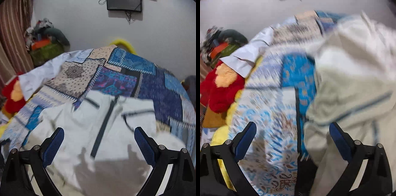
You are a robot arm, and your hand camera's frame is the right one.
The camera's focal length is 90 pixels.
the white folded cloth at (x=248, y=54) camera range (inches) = 13.5
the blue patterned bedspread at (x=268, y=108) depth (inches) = 6.3
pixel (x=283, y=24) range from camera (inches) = 16.4
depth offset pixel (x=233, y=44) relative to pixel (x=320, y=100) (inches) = 32.1
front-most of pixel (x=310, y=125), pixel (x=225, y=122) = pixel (x=310, y=125)
